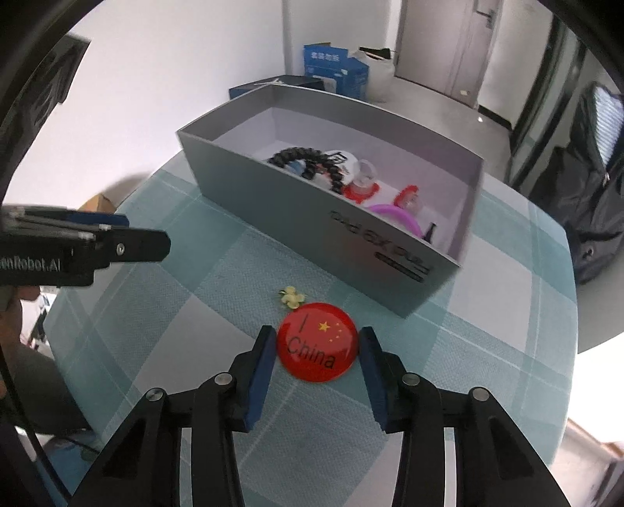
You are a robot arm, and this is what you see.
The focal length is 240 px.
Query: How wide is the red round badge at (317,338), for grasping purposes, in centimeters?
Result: 3.9 cm.
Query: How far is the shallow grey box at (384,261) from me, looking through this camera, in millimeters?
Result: 100 mm.
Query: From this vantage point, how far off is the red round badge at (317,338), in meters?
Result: 0.111 m.
